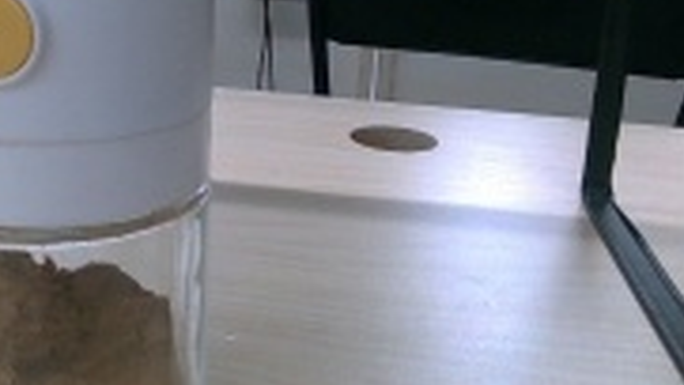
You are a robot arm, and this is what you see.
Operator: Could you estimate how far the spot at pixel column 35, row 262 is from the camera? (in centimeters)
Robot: roughly 13 cm
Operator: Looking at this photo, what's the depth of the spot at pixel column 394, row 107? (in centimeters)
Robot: roughly 55 cm
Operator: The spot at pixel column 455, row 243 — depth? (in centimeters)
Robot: roughly 35 cm
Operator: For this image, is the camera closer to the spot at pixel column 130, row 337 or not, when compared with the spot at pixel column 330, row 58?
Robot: yes
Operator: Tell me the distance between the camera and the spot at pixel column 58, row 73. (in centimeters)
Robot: roughly 12 cm
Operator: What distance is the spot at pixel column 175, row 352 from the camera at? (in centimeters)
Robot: roughly 16 cm
